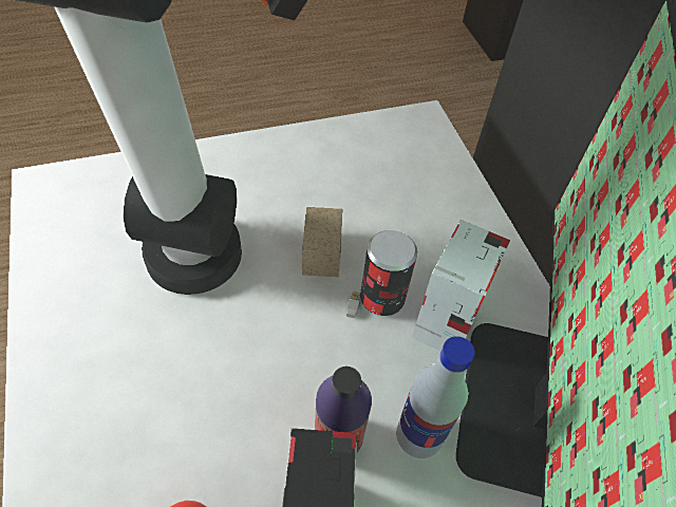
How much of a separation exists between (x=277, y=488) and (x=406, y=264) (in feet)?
1.026

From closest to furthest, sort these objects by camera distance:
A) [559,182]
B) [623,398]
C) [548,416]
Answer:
[623,398], [548,416], [559,182]

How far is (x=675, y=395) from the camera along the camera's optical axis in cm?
39.7

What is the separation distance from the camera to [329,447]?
1.846 ft

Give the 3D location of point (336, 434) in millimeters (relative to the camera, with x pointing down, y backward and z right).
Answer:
(176, -570, -2)

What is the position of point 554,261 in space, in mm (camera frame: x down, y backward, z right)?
(11, -792, 291)

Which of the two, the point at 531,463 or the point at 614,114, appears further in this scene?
the point at 531,463

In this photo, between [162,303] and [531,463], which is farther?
[162,303]

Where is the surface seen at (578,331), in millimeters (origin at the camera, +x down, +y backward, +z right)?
(83, -627, 256)

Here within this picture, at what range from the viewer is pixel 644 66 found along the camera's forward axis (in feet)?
2.000

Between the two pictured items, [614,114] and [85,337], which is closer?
[614,114]

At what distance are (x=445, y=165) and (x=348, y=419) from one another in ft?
1.822

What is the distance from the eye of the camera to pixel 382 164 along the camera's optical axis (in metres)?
1.025

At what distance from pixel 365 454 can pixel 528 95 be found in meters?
0.707

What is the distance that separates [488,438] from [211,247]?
428 mm

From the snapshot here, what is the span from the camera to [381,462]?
0.721m

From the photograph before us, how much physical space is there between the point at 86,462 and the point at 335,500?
34.4cm

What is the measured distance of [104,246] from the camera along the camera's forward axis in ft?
2.928

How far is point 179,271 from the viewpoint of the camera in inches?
32.67

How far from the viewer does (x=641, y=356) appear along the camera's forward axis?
46.2 centimetres

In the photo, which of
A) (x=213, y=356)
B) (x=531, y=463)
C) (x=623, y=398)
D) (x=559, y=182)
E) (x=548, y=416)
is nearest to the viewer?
(x=623, y=398)

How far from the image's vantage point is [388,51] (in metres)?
2.753

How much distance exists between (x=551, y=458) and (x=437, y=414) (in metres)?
0.129
